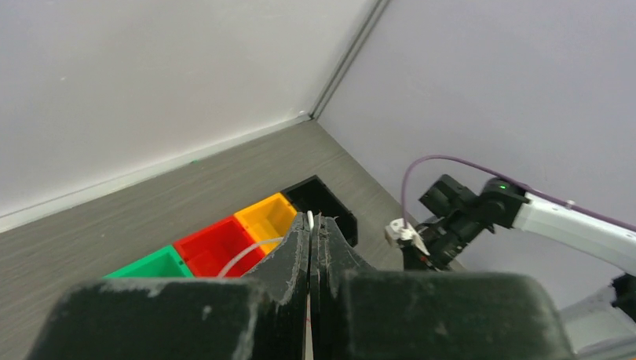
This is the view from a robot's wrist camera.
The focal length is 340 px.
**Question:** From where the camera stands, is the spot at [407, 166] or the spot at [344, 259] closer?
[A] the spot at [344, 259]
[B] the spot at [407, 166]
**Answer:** [A] the spot at [344, 259]

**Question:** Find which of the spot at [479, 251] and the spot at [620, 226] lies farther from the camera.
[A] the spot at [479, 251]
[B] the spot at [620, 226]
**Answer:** [A] the spot at [479, 251]

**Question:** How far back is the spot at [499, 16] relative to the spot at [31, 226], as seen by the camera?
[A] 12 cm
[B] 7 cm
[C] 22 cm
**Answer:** [C] 22 cm

